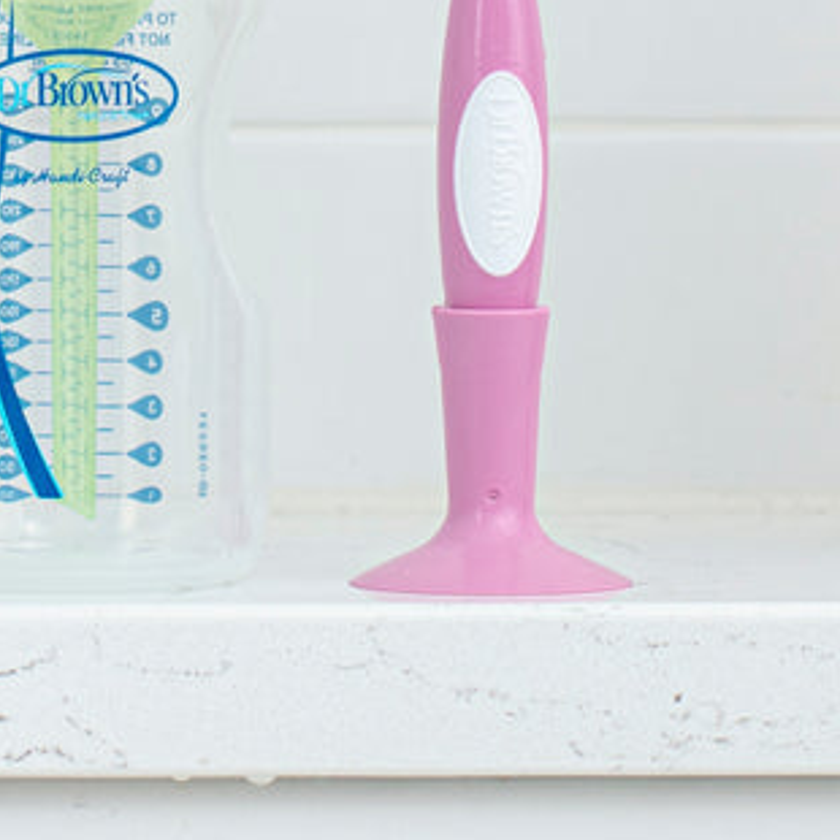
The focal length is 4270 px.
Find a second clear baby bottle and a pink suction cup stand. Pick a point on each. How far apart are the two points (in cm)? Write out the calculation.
Second clear baby bottle: at (71, 123), depth ≈ 72.7 cm
Pink suction cup stand: at (491, 472), depth ≈ 72.2 cm
Gap across the image ≈ 9.2 cm
Depth gap = 72.7 - 72.2 = 0.5 cm
Total distance = √(gap across the image² + depth gap²) = √(9.2² + 0.5²) = 9.2 cm
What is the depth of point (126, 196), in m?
0.729
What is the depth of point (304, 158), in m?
0.837
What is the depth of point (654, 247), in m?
0.838
